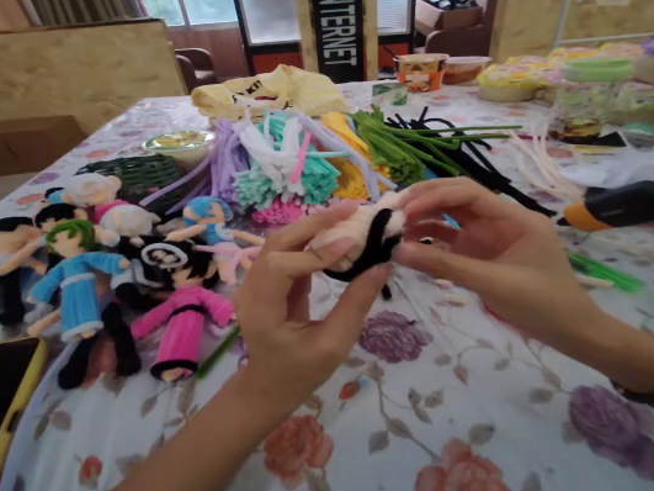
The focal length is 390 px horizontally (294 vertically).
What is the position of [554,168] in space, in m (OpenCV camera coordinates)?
(0.304, -0.138, 0.518)

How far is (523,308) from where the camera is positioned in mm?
197

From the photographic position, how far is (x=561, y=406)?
273 millimetres

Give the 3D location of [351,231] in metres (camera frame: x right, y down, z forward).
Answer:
(0.012, -0.010, 0.195)

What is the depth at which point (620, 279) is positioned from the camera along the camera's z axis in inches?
13.79

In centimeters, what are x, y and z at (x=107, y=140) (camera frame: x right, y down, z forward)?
(-47.3, -29.5, 78.6)

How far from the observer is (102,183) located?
36.5 centimetres

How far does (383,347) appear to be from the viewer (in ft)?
1.037

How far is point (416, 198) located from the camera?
0.197 m

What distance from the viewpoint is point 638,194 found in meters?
0.330

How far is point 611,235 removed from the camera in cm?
40.6

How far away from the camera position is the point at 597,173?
474 mm
